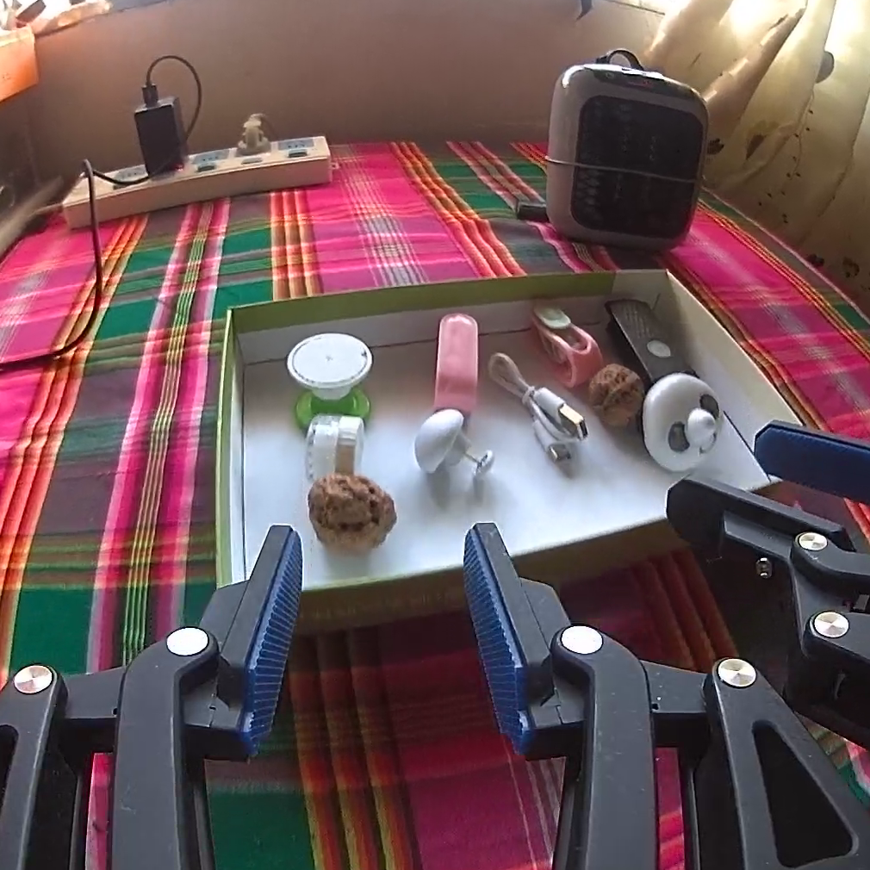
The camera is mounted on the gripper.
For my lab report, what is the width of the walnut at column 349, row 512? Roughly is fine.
Approximately 0.03 m.

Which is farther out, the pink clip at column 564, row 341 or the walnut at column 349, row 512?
Farther: the pink clip

